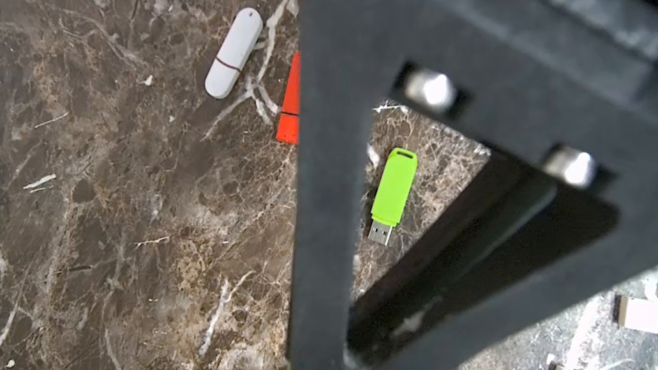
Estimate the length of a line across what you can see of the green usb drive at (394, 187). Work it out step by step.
Real size: about 5.5 cm
Edges: (377, 241), (406, 150)
Size in the image = sqrt((406 - 377)^2 + (241 - 150)^2) = 96 px
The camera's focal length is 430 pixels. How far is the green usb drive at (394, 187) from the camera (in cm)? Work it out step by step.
Depth = focal length * real size / size in the image = 430 * 5.5 / 96 = 24.6 cm
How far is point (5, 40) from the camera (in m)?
0.319
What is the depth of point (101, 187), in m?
0.299
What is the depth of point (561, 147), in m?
0.057
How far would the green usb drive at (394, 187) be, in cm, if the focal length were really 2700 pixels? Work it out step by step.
Depth = focal length * real size / size in the image = 2700 * 5.5 / 96 = 154.7 cm
